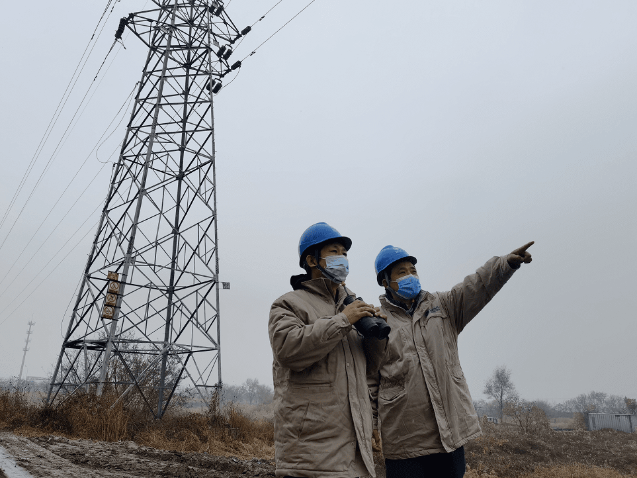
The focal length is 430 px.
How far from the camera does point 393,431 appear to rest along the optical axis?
2795 mm

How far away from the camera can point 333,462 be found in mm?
1821

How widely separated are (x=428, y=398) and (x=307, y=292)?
119 cm

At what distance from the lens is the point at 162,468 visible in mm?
5267

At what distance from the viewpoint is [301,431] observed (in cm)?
188

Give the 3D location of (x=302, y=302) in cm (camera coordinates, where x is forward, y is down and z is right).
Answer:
(219, 33, -8)

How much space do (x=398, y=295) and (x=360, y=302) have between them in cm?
134

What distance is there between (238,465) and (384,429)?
146 inches

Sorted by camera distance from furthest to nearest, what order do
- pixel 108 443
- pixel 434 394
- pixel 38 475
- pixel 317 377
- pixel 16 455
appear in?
pixel 108 443, pixel 16 455, pixel 38 475, pixel 434 394, pixel 317 377

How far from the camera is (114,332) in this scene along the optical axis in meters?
8.98

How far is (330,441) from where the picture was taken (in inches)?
73.4

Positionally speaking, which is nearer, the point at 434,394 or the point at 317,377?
the point at 317,377

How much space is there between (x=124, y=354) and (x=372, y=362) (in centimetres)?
1063

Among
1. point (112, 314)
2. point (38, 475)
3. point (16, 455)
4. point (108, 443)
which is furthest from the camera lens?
point (112, 314)

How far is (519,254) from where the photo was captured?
2.88 m

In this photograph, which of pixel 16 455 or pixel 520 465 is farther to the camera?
pixel 520 465

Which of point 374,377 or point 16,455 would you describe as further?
point 16,455

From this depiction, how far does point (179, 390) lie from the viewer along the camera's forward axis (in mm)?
10896

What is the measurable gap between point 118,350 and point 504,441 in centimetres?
970

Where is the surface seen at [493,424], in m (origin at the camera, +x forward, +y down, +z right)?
(18.09, 7.89, 7.44)

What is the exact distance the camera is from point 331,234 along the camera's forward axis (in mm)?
2424

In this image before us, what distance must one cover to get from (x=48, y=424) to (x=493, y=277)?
924 centimetres

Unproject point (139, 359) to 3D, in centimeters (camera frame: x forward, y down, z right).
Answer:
(1157, 329, -487)
